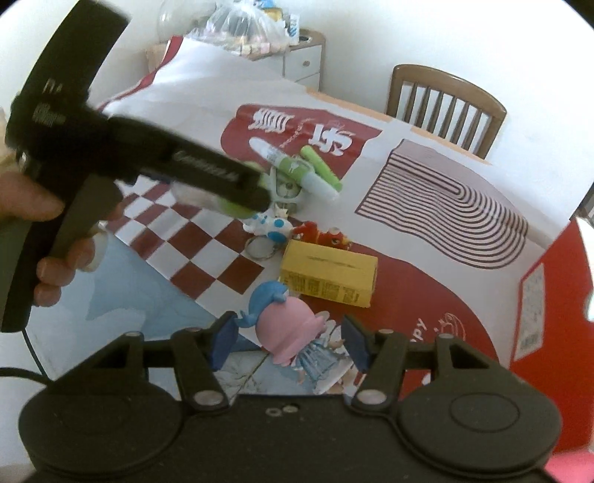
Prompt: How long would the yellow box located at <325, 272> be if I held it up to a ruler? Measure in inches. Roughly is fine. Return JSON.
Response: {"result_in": 3}

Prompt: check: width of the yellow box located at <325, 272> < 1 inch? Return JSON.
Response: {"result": false}

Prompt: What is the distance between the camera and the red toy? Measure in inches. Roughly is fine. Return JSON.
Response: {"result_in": 9}

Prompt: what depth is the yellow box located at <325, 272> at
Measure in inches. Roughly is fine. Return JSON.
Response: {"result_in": 8}

